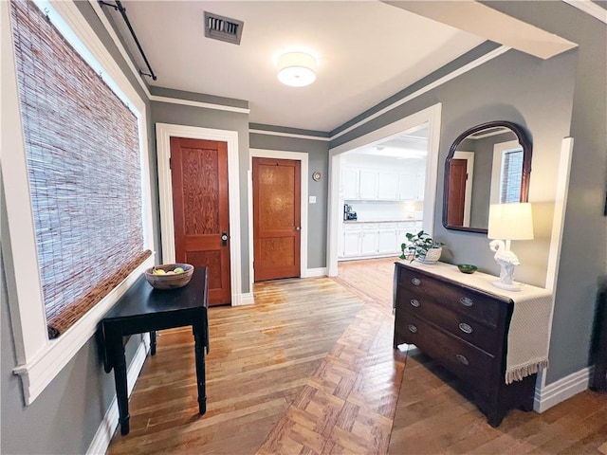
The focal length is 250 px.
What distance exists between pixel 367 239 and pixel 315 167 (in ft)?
7.92

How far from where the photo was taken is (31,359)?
863 millimetres

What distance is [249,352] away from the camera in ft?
7.63

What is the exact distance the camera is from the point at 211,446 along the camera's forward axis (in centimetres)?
142

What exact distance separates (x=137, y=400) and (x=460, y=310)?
2.31m

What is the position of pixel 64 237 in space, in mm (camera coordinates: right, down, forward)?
(-1057, 44, 1116)

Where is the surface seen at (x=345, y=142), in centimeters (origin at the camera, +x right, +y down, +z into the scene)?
(66, -133, 396)

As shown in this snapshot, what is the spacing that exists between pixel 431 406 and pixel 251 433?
119 centimetres

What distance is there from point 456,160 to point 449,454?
6.76ft

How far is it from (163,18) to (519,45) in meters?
2.24

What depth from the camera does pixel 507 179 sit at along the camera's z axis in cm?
182

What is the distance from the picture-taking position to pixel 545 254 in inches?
62.9

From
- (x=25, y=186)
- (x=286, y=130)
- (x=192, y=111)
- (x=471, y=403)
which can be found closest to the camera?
(x=25, y=186)

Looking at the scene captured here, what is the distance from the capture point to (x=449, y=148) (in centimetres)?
225

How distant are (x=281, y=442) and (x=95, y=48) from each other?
2.47 m

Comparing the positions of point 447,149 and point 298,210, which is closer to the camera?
point 447,149

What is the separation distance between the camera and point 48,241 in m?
1.01

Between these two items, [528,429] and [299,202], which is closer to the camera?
[528,429]

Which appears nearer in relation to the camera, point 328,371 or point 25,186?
point 25,186

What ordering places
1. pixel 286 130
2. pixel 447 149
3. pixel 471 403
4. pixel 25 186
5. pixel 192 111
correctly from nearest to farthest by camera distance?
1. pixel 25 186
2. pixel 471 403
3. pixel 447 149
4. pixel 192 111
5. pixel 286 130

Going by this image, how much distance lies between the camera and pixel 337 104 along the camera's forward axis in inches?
126

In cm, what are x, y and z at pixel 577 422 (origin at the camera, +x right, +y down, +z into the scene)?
(171, 122, 158)

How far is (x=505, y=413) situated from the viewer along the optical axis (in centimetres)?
159
